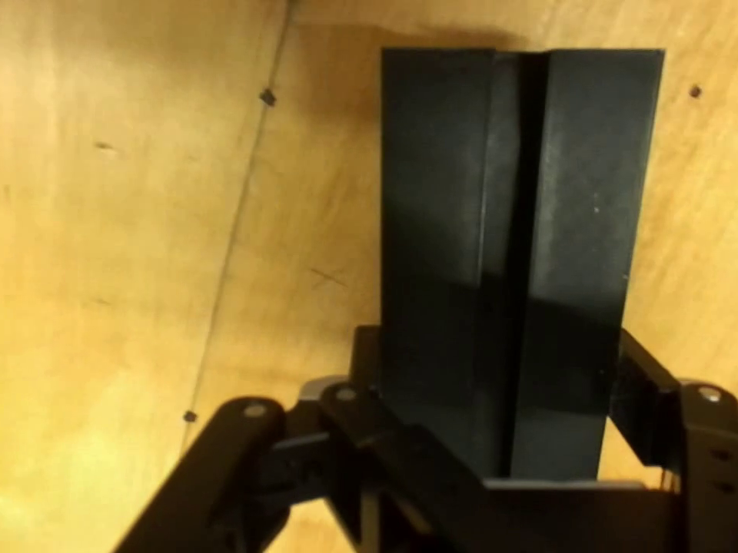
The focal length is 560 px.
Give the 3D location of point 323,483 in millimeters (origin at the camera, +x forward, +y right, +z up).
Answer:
(117, -9, -43)

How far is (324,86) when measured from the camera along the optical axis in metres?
0.181

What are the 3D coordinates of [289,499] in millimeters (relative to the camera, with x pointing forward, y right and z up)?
(115, -16, -45)

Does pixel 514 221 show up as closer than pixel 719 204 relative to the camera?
Yes

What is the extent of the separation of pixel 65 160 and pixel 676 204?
215 mm

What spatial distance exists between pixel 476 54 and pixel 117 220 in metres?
0.131

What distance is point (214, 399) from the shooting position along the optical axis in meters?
0.226

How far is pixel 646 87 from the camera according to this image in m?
0.125

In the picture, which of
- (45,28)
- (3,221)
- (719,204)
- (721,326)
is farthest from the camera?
(721,326)

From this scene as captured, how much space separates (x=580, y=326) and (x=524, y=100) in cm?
5.9

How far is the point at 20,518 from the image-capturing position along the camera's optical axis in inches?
9.46

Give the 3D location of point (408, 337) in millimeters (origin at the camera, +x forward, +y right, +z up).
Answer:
(145, 10, -16)

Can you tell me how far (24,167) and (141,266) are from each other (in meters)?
0.046

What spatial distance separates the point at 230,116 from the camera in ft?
0.597

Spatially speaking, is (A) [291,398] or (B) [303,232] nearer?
(B) [303,232]

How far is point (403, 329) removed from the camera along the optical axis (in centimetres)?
14.4

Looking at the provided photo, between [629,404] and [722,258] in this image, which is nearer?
[629,404]

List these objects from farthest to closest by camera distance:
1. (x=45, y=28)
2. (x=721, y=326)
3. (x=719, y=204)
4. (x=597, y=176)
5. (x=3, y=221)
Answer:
(x=721, y=326), (x=719, y=204), (x=3, y=221), (x=45, y=28), (x=597, y=176)

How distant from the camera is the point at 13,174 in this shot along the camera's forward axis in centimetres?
18.3

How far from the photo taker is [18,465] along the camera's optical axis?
229 millimetres

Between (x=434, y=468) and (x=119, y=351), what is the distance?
16.0 cm

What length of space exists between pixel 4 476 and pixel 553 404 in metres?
0.216

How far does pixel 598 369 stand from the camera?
147 millimetres
